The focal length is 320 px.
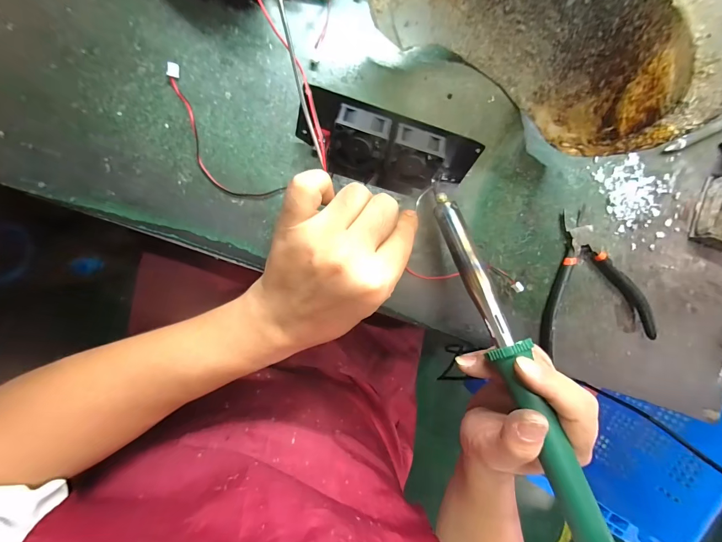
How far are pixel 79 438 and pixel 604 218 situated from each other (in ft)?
1.563

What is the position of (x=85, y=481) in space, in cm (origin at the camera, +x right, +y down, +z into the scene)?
(-21.2, 16.2, 24.5)

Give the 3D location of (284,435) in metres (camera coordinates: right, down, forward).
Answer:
(-0.069, 0.149, 0.289)

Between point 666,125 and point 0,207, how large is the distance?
633 mm

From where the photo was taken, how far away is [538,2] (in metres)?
0.262

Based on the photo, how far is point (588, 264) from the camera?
0.320 metres

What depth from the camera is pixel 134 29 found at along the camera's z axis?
25.0 cm

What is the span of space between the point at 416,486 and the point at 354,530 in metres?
0.422

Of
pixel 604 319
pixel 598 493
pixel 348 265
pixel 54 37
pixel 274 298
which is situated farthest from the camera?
pixel 598 493

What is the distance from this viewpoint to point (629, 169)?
31.8cm

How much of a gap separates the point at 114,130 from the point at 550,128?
1.191 ft

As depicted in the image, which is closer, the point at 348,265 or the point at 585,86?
the point at 348,265

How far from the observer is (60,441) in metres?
0.211

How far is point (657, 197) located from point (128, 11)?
50.4 centimetres

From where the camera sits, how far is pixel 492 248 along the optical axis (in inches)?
11.91

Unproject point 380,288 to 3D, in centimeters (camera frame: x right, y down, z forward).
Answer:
(1.2, 1.1, 20.0)

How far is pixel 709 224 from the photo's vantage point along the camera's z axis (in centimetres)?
31.8

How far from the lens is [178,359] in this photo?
0.731 ft

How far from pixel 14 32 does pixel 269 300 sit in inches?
11.01

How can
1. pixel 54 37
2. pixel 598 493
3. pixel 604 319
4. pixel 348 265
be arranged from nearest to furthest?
pixel 348 265, pixel 54 37, pixel 604 319, pixel 598 493

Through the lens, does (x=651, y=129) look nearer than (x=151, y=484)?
Yes

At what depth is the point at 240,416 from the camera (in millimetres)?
299

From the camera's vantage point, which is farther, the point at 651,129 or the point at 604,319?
the point at 604,319
